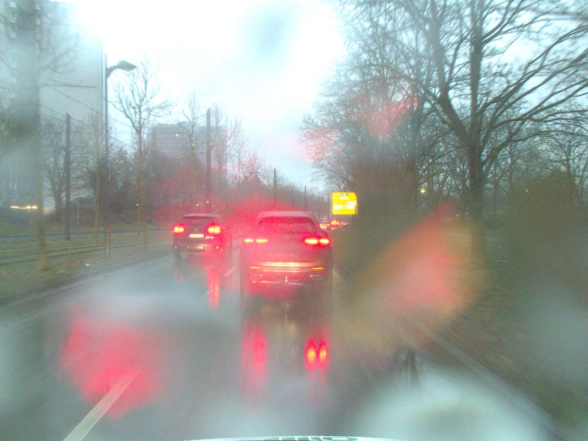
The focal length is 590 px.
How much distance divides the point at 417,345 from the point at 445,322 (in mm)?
594

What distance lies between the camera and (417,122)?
26.1 m

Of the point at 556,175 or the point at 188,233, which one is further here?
the point at 556,175

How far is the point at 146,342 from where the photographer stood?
23.7 feet

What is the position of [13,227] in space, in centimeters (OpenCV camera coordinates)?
(-2585, 62, 5405)

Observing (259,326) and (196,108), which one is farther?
(196,108)

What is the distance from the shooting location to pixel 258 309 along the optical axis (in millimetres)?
10730

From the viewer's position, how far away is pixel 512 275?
14.4 metres

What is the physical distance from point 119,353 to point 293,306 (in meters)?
4.55

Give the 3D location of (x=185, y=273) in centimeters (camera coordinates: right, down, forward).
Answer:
(-376, 174, 2045)

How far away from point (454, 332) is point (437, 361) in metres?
0.76

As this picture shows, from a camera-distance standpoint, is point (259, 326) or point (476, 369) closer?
point (476, 369)

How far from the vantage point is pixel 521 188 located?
48332 millimetres

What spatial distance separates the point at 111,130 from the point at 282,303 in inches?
1505

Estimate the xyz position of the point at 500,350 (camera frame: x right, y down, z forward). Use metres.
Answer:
(2.17, 1.31, 6.29)

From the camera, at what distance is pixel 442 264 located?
725 inches

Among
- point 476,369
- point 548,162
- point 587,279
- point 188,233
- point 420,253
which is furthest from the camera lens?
point 548,162

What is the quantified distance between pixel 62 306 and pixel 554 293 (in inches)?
347

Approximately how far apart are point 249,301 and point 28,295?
13.7 ft

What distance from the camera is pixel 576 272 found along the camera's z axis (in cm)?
1435

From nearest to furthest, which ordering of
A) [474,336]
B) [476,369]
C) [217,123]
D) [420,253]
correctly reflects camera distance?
[476,369] → [474,336] → [420,253] → [217,123]

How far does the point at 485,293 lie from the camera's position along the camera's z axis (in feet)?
36.7

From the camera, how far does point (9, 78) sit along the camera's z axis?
47.5ft
